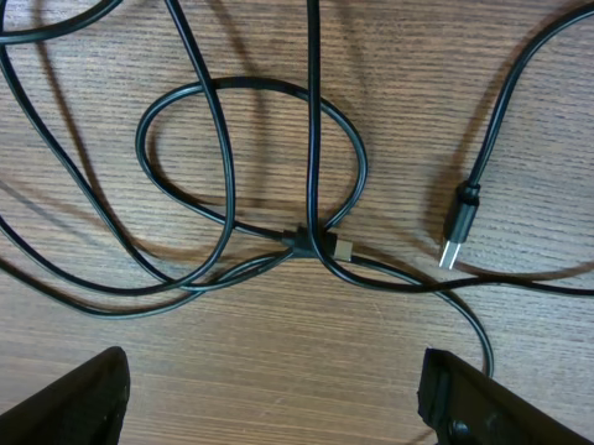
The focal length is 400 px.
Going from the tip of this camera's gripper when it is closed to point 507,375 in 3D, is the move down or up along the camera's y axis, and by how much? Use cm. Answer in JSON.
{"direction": "down", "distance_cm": 4.1}

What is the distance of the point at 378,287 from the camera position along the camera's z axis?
0.557 feet

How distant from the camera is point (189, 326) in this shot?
199mm

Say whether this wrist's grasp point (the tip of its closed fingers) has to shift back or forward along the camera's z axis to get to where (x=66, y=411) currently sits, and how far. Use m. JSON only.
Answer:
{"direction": "back", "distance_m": 0.029}

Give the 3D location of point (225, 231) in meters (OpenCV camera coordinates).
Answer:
(-0.027, 0.004, 0.153)

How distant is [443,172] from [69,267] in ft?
0.555

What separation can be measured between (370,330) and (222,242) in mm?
85

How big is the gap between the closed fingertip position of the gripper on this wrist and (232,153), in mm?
75

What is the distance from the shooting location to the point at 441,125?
0.452 ft

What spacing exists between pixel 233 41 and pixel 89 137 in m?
0.067

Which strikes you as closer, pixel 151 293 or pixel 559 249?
pixel 559 249

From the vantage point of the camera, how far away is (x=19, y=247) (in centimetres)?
17.5

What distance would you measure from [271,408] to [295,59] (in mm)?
190

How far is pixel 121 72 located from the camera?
135mm

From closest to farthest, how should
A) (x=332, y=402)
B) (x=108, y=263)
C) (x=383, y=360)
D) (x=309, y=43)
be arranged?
(x=309, y=43), (x=108, y=263), (x=383, y=360), (x=332, y=402)

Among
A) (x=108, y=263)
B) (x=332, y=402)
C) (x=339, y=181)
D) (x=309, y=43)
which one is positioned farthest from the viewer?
(x=332, y=402)

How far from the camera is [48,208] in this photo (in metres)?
0.167

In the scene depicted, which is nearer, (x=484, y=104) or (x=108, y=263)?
(x=484, y=104)

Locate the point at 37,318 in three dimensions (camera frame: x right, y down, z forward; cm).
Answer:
(-13.7, 5.1, 20.4)

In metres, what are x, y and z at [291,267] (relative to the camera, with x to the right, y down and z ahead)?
(-0.003, 0.020, 0.175)

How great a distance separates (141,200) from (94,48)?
58mm

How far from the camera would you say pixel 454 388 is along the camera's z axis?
8.2cm

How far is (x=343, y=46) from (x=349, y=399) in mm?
180

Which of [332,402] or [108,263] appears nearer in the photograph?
[108,263]

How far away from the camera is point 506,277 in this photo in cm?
16.9

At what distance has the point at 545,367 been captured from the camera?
0.644 feet

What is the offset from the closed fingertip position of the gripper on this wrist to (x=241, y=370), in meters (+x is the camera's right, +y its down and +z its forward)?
(-0.026, 0.045, 0.119)
